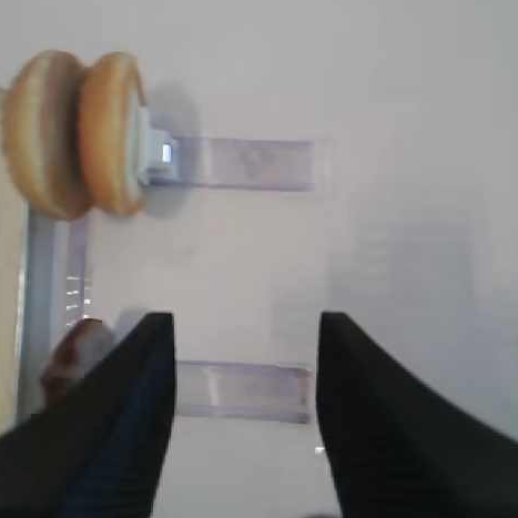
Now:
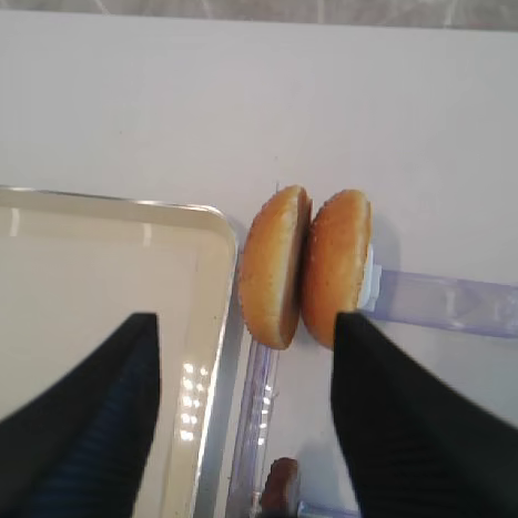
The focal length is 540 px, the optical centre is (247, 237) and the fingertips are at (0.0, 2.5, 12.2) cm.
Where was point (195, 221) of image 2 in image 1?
out of view
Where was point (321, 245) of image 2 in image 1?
[82, 110]
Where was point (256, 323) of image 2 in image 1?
[29, 194]
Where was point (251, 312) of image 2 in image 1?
[20, 184]
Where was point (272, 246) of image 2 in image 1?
[19, 113]
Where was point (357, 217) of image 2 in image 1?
[112, 79]
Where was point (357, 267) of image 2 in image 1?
[116, 129]
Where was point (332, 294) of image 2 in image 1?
[97, 158]
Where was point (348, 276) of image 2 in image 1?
[109, 138]
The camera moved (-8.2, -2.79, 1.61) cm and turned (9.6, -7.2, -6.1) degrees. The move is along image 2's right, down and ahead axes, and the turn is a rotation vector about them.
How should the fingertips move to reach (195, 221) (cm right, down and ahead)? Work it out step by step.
Match in image 1: out of view, so can't triangulate
Depth by eye: about 37.9 cm
Right of the camera = (x - centre x) * depth / focal length = (195 - 247) * 37.9 / 540 = -3.6 cm
Down from the camera = (y - centre y) * depth / focal length = (221 - 237) * 37.9 / 540 = -1.1 cm
Offset = (right, down, depth) - fingertips = (-3.6, -1.1, 37.9) - (0.0, 2.5, 12.2) = (-3.6, -3.6, 25.7) cm
Between the fingers? no
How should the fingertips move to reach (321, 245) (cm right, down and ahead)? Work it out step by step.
Match in image 1: (82, 110)
Lens distortion: small
Corrected for the turn = (82, 110) rotated by (-9.6, 7.2, 6.1) degrees = (166, 193)
Parallax in x = 166 - 321 = -155 px
Pixels from centre = 166 - 247 = -81 px
Depth = (focal length * move right - pixels from centre * move ahead) / parallax = (540 * (-8.2) - (-81) * 1.61) / (-155) = (-4428 - (-130.41)) / (-155) = -4297.59 / (-155) = 27.7 cm
Right of the camera = (x - centre x) * depth / focal length = (321 - 247) * 27.7 / 540 = 3.8 cm
Down from the camera = (y - centre y) * depth / focal length = (245 - 237) * 27.7 / 540 = 0.4 cm
Offset = (right, down, depth) - fingertips = (3.8, 0.4, 27.7) - (0.0, 2.5, 12.2) = (3.8, -2.1, 15.5) cm
Between the fingers? no
